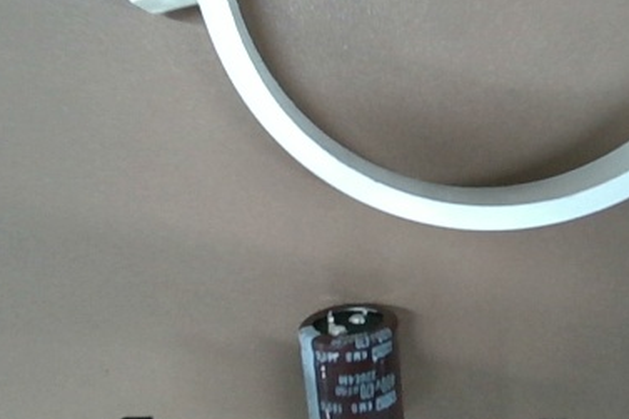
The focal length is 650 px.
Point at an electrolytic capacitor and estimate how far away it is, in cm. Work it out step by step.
Pixel: (354, 393)
Edges: (308, 396), (401, 389)
Size in the image = sqrt((401 - 308)^2 + (396 - 389)^2) = 93 px
Physical size ≈ 2.8 cm
Distance = focal length * physical size / size in the image = 650 * 2.8 / 93 = 19.6 cm
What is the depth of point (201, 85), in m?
0.196
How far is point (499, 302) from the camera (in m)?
0.207
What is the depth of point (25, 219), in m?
0.209
